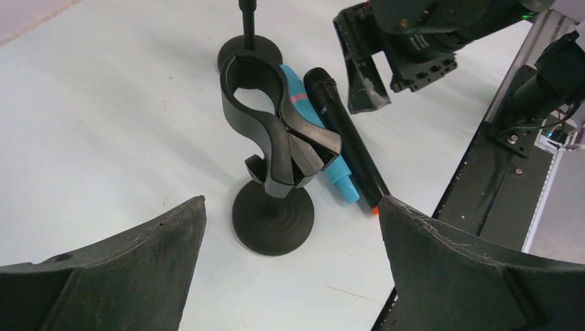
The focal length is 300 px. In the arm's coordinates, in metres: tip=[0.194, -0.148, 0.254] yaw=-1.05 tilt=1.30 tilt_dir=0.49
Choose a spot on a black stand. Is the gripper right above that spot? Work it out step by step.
Black stand: at (273, 221)
Going straight down, the gripper lands at: (278, 263)
Offset right in the image ≈ -0.007 m
Offset up in the image ≈ 0.052 m
Image right, in the arm's axes = (cos(yaw), sin(yaw)) = (cos(-1.05), sin(-1.05)) = (0.498, -0.867)
Image up, in the arm's axes = (-sin(yaw), cos(yaw)) = (0.867, 0.498)
Move = offset right × image right + offset up × image up = -0.007 × (0.498, -0.867) + 0.052 × (0.867, 0.498) = (0.042, 0.032) m
New position = tip + move = (0.194, -0.148) + (0.042, 0.032) = (0.236, -0.116) m
Distance to move = √(0.042² + 0.032²) = 0.053 m
Lined up (within 0.02 m)? 0.053 ≥ 0.02, so no
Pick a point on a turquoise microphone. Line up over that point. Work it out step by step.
Turquoise microphone: at (338, 172)
Going straight down, the gripper lands at: (278, 263)
Offset right in the image ≈ 0.080 m
Offset up in the image ≈ 0.118 m
Image right, in the arm's axes = (cos(yaw), sin(yaw)) = (cos(-1.05), sin(-1.05)) = (0.498, -0.867)
Image up, in the arm's axes = (-sin(yaw), cos(yaw)) = (0.867, 0.498)
Move = offset right × image right + offset up × image up = 0.080 × (0.498, -0.867) + 0.118 × (0.867, 0.498) = (0.142, -0.011) m
New position = tip + move = (0.194, -0.148) + (0.142, -0.011) = (0.336, -0.159) m
Distance to move = √(0.142² + (-0.011)²) = 0.142 m
Lined up before the move (within 0.02 m)? 0.142 ≥ 0.02, so no
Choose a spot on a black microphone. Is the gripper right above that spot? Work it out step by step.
Black microphone: at (319, 83)
Going straight down, the gripper lands at: (278, 263)
Offset right in the image ≈ 0.057 m
Offset up in the image ≈ 0.252 m
Image right, in the arm's axes = (cos(yaw), sin(yaw)) = (cos(-1.05), sin(-1.05)) = (0.498, -0.867)
Image up, in the arm's axes = (-sin(yaw), cos(yaw)) = (0.867, 0.498)
Move = offset right × image right + offset up × image up = 0.057 × (0.498, -0.867) + 0.252 × (0.867, 0.498) = (0.247, 0.076) m
New position = tip + move = (0.194, -0.148) + (0.247, 0.076) = (0.441, -0.072) m
Distance to move = √(0.247² + 0.076²) = 0.258 m
Lined up (within 0.02 m)? 0.258 ≥ 0.02, so no
